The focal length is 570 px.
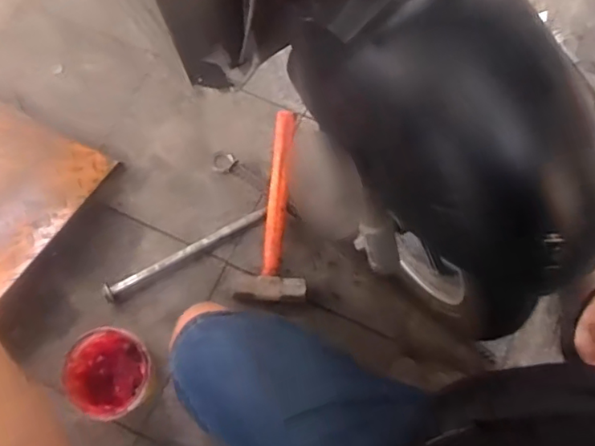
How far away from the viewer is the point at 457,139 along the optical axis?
467 mm

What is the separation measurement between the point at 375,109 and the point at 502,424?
0.259m

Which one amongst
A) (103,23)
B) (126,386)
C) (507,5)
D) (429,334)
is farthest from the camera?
(103,23)

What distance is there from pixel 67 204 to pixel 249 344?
0.434 metres

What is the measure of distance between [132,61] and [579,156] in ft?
2.534

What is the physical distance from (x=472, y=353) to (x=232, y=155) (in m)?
0.510

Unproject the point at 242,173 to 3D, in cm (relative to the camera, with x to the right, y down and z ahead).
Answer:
(-9.6, -8.6, 97.8)

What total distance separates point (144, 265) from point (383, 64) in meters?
0.620

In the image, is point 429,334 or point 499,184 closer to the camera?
point 499,184

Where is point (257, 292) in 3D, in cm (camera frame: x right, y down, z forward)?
(-6.2, 10.7, 87.5)

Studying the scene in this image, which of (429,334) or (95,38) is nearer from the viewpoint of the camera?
(429,334)

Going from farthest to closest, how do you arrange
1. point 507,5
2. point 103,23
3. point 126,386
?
point 103,23
point 126,386
point 507,5

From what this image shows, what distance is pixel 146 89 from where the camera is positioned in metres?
0.994

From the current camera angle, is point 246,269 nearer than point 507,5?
No

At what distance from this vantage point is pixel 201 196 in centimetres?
97.5

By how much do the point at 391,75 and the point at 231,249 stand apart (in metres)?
0.531

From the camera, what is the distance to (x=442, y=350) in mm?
914

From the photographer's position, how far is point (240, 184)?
97.3 cm

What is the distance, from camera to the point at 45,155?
946mm

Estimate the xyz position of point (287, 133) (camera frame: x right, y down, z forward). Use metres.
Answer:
(-0.016, -0.150, 0.946)

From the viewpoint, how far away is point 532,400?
43.9 centimetres

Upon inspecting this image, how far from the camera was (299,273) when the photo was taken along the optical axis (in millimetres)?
929

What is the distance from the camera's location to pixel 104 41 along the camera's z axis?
1.005 meters
